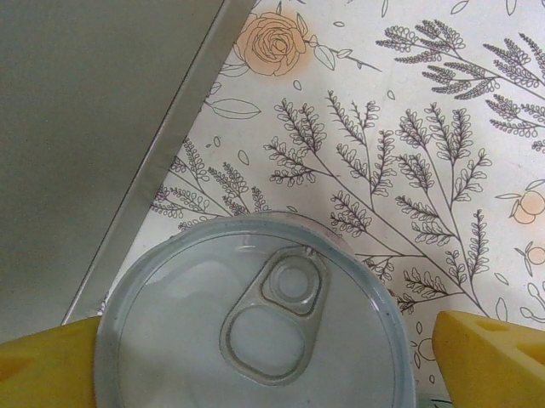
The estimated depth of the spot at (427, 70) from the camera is 13cm.
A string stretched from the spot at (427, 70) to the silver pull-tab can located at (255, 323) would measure 12cm.
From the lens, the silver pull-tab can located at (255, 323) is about 8cm away.
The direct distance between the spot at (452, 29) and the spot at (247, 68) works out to 8cm.
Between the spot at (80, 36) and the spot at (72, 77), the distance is 1cm.
